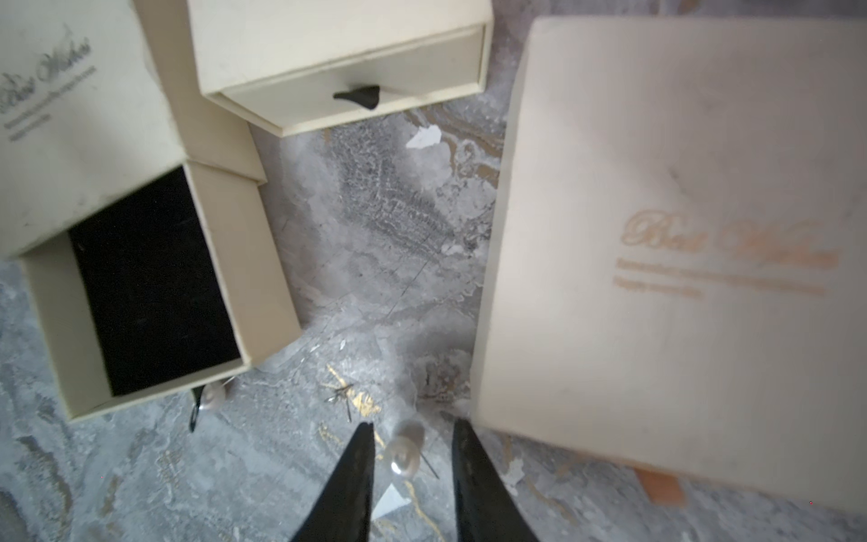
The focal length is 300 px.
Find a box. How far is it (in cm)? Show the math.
Pixel: (281, 55)
Edges: (197, 68), (487, 68)
Apparent span = 487 − 197 = 290 px
Real span ≈ 8.2 cm
Distance from the camera = focal length × real span ÷ apparent span = 300 × 8.2 ÷ 290 = 8.5 cm
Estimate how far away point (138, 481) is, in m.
0.143
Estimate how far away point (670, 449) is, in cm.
6.9
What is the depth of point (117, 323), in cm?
11.4
